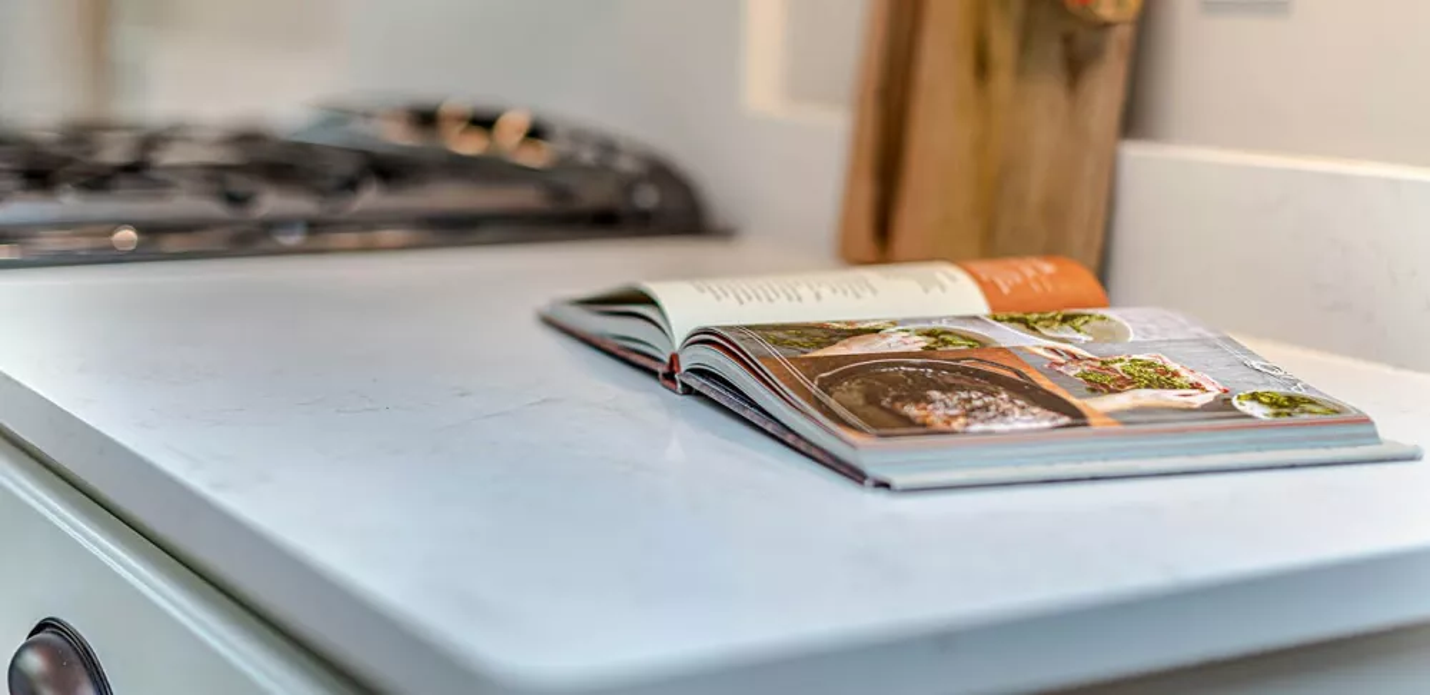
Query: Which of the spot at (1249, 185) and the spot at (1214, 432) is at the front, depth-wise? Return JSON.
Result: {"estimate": "spot at (1214, 432)"}
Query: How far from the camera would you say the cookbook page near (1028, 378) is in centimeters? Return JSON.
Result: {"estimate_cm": 107}
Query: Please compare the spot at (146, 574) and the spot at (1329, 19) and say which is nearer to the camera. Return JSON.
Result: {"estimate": "spot at (146, 574)"}
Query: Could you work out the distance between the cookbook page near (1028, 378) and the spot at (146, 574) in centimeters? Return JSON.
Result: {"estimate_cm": 40}
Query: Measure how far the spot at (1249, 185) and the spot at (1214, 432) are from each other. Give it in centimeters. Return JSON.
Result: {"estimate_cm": 41}
